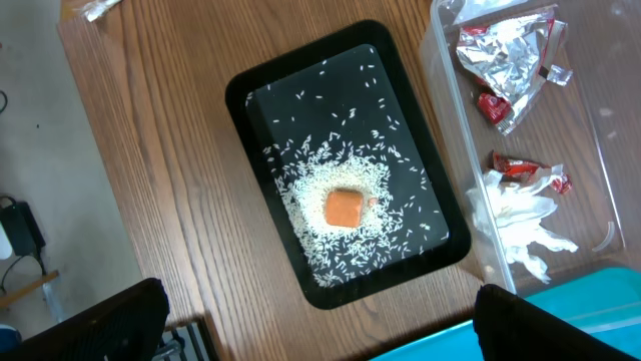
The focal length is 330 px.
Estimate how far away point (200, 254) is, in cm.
39.8
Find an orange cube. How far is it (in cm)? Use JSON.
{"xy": [344, 205], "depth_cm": 35.5}
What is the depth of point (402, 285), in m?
0.382
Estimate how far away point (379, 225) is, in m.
0.377
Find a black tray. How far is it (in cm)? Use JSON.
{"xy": [366, 35], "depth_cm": 36.6}
